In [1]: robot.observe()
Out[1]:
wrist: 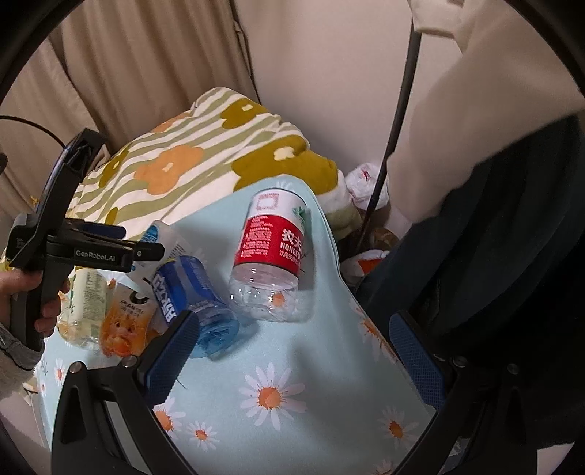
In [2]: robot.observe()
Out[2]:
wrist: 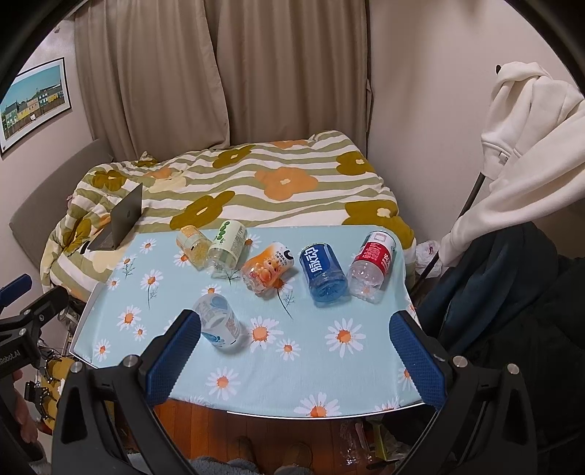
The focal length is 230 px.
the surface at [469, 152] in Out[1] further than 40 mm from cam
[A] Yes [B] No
[A]
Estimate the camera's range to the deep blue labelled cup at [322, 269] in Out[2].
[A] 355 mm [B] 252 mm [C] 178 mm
[A]
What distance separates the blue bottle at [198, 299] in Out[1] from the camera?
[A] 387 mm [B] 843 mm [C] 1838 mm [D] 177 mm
[D]
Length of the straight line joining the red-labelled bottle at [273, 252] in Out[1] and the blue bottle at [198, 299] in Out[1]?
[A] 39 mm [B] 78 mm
[B]
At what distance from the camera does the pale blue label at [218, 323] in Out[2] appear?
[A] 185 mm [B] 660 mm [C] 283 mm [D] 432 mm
[C]
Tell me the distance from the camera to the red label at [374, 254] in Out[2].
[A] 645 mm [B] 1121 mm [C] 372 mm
[C]
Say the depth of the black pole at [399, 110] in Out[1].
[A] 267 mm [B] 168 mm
[A]
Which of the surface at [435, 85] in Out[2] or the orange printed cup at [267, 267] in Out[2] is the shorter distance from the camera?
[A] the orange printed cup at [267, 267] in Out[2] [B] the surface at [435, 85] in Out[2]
[A]
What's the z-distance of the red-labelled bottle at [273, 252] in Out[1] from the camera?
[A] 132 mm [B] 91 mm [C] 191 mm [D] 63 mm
[C]
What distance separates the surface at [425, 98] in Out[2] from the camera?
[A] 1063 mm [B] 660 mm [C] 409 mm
[B]
